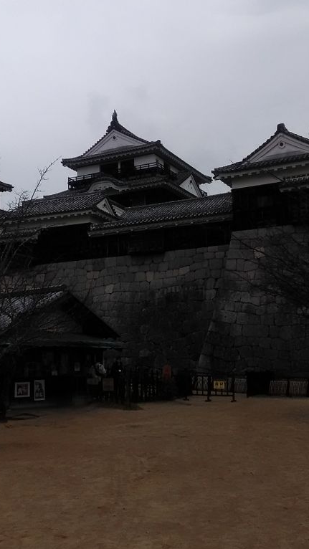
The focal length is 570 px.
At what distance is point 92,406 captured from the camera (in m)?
17.0

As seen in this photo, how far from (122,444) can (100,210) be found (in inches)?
779

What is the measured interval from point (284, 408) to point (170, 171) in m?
25.9

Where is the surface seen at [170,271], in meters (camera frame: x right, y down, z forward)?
(0.75, -0.16, 27.34)

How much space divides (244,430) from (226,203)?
54.5ft

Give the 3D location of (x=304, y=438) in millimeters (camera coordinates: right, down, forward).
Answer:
(2699, 2961, 10347)

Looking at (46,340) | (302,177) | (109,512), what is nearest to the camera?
(109,512)

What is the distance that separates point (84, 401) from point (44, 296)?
3639mm

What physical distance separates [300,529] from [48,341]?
11368 mm

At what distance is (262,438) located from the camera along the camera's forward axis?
1049 cm

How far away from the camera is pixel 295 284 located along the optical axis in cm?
1409

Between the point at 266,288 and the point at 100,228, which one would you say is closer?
the point at 266,288

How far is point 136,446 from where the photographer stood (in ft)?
32.8

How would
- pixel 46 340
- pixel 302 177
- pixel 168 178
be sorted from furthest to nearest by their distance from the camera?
pixel 168 178 > pixel 302 177 > pixel 46 340

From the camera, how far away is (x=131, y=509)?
6.24 m

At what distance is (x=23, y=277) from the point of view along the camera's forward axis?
1724 cm

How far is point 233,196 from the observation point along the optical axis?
25404 mm

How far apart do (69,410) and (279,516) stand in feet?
37.4

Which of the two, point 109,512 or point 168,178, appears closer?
point 109,512

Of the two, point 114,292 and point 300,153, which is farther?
point 114,292

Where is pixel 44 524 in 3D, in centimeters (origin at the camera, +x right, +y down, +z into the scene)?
(-111, 251, 575)

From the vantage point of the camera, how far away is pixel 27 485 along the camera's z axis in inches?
293

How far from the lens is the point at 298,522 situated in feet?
18.5
